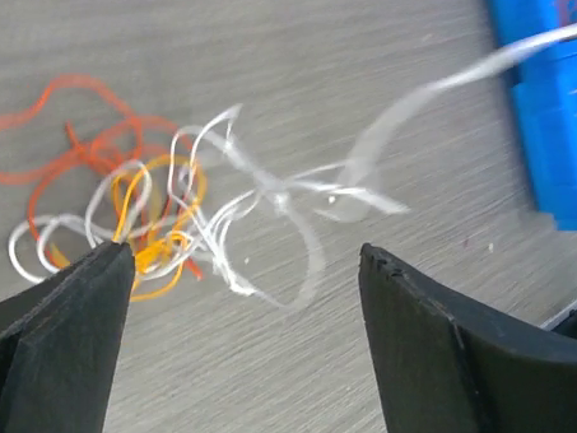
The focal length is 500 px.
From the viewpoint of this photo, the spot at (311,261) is 13.6 inches away.
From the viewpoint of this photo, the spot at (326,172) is 14.0 inches away.
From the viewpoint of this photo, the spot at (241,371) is 12.3 inches away.
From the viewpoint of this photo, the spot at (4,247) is 9.4 inches away.
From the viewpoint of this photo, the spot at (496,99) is 18.5 inches away.
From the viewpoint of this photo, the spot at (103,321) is 4.7 inches away.
